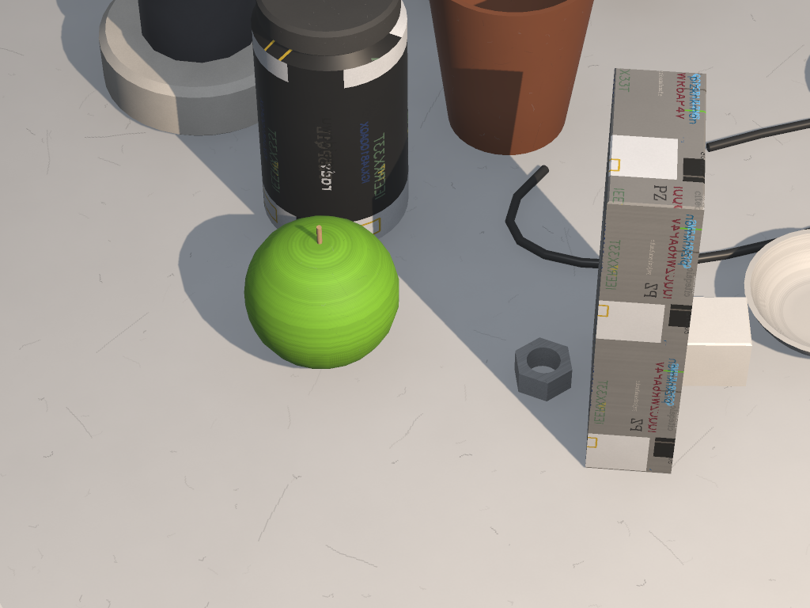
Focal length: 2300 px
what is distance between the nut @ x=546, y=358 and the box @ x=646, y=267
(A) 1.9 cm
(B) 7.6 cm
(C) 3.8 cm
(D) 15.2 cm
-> D
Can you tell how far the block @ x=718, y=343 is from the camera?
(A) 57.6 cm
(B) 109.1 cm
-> B
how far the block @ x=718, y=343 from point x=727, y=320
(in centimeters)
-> 1.6 cm
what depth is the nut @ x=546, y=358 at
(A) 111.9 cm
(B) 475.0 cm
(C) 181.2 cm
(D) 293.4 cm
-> A
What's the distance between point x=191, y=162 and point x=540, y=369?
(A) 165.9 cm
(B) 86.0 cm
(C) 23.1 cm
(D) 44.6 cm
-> C
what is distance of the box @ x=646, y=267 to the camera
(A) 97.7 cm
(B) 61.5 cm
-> A
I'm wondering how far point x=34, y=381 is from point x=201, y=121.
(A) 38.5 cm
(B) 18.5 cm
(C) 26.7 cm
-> B
